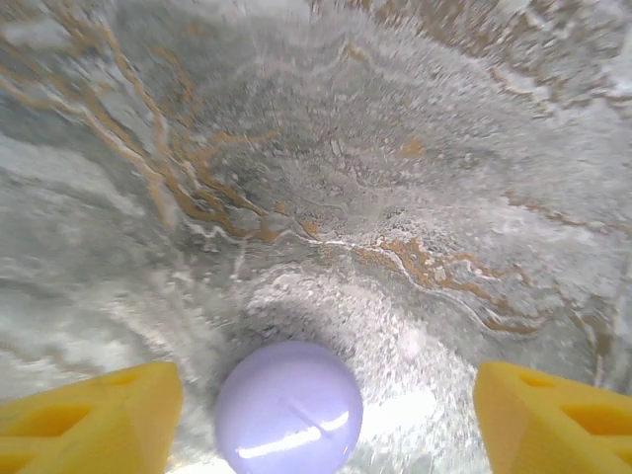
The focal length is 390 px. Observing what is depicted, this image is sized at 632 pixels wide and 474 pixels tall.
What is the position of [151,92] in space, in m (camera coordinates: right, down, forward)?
(-0.053, -0.045, 0.120)

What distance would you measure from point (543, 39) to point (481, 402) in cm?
14.4

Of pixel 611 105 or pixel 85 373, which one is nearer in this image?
pixel 85 373

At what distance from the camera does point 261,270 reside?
13.4 cm

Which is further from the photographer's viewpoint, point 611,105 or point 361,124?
point 611,105

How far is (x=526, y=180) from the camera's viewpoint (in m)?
0.158

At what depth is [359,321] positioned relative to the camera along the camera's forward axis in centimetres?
14.5

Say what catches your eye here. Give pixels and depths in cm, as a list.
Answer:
- lavender disc (288, 411): 12.2 cm

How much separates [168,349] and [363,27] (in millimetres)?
129

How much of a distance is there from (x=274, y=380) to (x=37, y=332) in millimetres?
75

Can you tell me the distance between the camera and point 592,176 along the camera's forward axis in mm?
166

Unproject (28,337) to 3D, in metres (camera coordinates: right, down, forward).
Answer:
(-0.090, 0.031, 0.117)

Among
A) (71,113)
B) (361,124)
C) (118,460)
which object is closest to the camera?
(118,460)

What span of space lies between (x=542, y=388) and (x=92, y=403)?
8.5cm

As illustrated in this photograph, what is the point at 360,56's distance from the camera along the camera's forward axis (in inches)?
5.33

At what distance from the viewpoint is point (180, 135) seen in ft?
0.404

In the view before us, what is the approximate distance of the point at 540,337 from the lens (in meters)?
0.167

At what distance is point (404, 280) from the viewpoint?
5.82 inches
